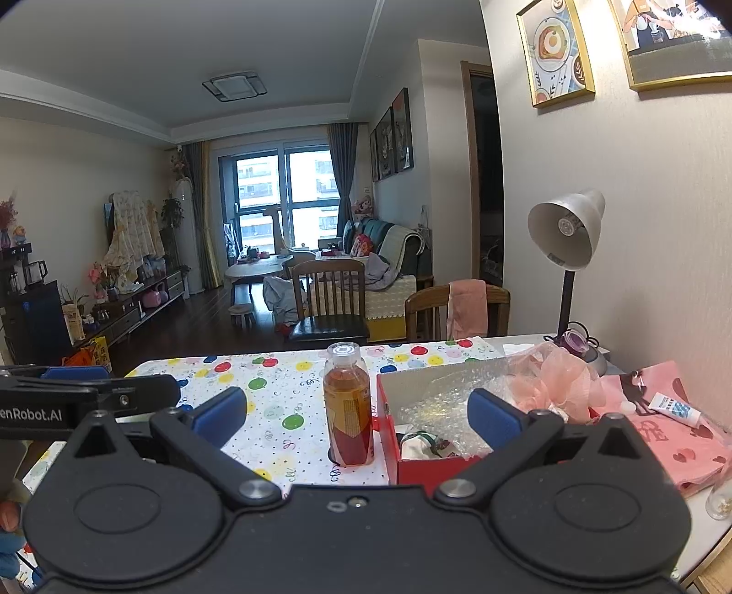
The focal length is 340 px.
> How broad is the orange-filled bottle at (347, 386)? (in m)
I'd estimate 0.061 m.
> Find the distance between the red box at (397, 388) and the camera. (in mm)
The camera is 537 mm from the red box at (397, 388).
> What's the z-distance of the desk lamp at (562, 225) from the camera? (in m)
It's about 0.519 m away.
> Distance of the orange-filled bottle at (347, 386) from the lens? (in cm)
I'd estimate 43.7 cm.
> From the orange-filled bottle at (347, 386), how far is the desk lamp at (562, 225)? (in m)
My estimate is 0.462 m.
